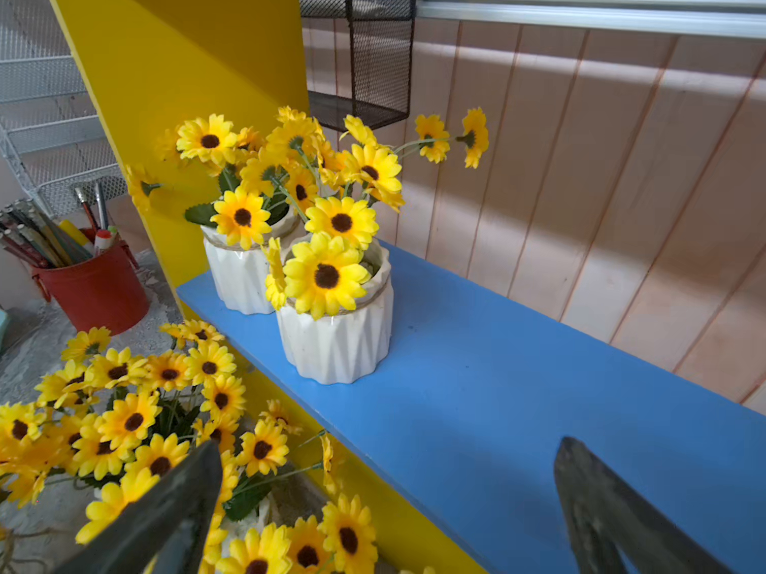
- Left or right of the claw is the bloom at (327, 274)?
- Left.
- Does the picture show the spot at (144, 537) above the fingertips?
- Nope.
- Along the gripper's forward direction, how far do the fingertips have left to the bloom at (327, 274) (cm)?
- Approx. 7.6cm.
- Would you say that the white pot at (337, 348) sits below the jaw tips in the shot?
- Nope.
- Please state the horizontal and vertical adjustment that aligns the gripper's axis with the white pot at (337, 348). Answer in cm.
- 4.0cm to the left and 6.9cm down.
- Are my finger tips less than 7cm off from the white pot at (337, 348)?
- Nope.
